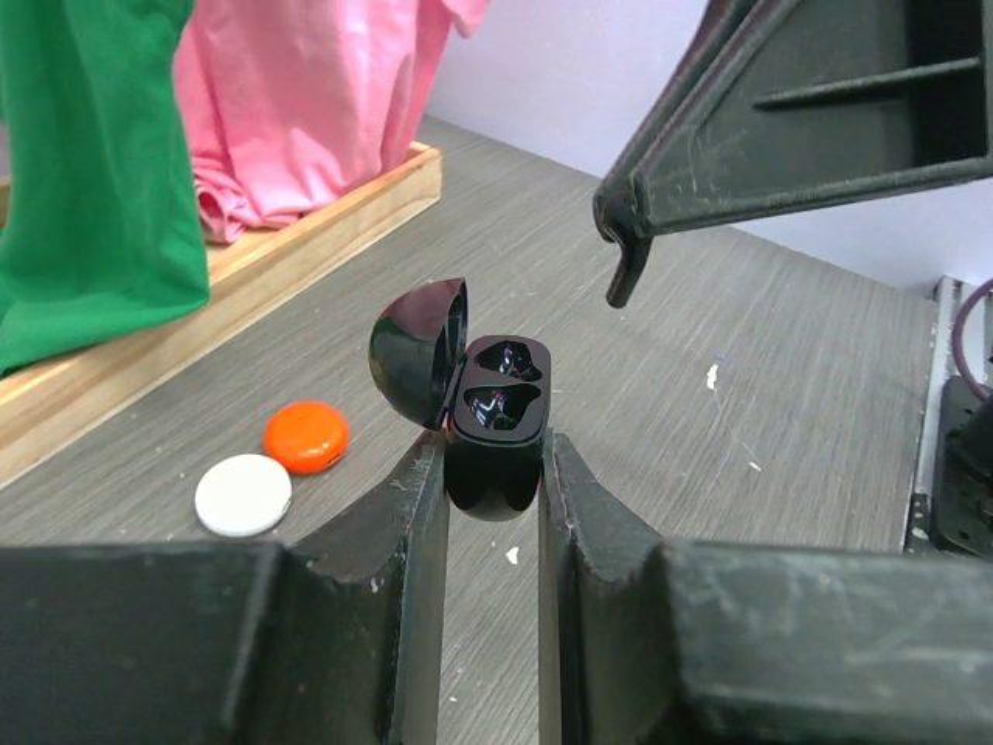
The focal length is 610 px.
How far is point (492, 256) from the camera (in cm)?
57.7
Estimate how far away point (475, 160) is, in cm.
74.7
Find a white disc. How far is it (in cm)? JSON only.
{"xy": [242, 495], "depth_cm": 32.8}
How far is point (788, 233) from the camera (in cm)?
69.4
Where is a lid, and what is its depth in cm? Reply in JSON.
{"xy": [419, 334], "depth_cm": 11.8}
